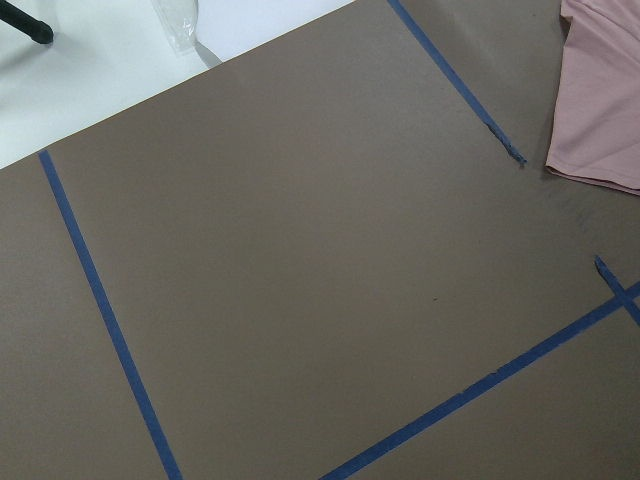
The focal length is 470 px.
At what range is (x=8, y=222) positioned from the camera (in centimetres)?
44.5

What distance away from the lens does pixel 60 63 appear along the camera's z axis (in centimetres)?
62.6

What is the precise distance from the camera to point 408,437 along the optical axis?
14.86 inches

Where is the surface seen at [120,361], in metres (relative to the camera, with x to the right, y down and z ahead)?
(-0.173, 0.103, 0.403)

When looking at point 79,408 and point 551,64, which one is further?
point 551,64

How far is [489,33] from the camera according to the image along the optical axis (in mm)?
494

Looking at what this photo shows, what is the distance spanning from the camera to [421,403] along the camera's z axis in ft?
1.262

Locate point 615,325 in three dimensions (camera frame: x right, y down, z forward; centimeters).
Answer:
(25.3, 7.1, 39.8)

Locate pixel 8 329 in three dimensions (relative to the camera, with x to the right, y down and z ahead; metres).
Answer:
(-0.279, 0.078, 0.414)

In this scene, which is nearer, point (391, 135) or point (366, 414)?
point (366, 414)

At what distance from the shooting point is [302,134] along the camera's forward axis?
18.31 inches

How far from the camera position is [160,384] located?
15.59 inches

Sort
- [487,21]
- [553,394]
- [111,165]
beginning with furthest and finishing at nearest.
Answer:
1. [487,21]
2. [111,165]
3. [553,394]

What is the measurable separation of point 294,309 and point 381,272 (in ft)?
0.278

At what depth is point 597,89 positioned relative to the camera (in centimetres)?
46.9

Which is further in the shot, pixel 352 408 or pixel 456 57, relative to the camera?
pixel 456 57

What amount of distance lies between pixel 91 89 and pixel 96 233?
0.274 meters

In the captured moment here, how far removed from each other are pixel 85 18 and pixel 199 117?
327 mm

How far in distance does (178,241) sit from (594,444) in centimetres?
39.4

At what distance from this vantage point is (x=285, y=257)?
1.400 feet

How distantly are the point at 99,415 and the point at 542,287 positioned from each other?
15.61 inches

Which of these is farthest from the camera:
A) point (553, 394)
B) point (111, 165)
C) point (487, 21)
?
point (487, 21)

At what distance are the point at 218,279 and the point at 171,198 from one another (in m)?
0.095
